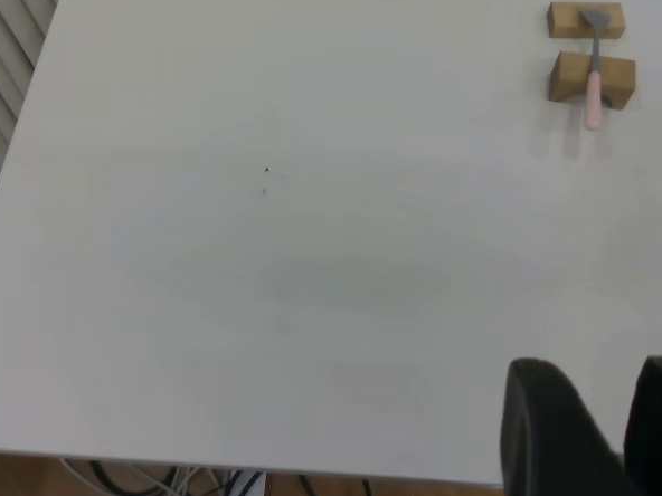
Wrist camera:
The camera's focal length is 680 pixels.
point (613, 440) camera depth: 45.5 centimeters
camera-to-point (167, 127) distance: 58.4 centimeters
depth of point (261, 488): 131.6 centimeters
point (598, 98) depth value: 54.6 centimeters
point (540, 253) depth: 52.0 centimeters
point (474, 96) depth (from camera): 59.2 centimeters
